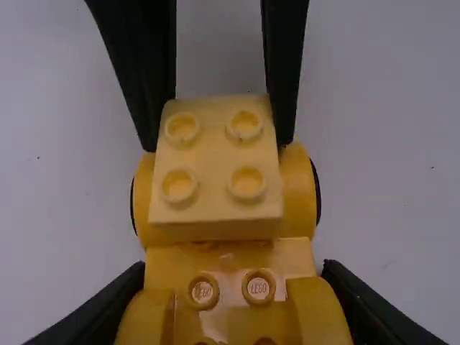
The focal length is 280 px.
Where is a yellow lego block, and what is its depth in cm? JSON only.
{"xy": [216, 170], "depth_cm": 7.2}
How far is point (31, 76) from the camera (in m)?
0.155
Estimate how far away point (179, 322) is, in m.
0.075
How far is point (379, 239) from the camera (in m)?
0.107
